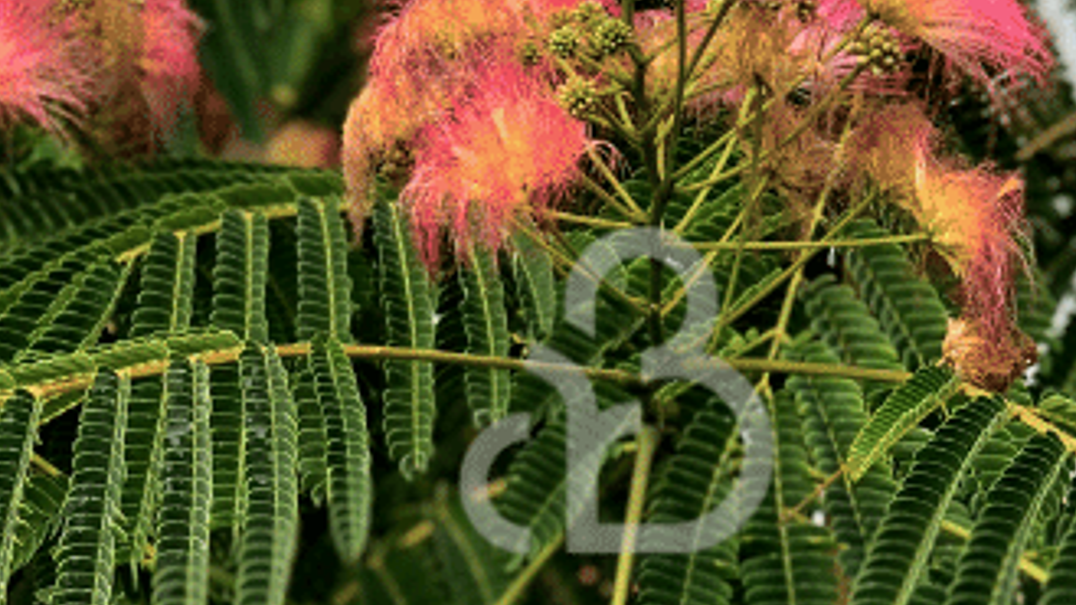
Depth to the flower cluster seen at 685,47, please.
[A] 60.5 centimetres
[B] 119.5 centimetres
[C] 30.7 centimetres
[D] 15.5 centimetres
[A]
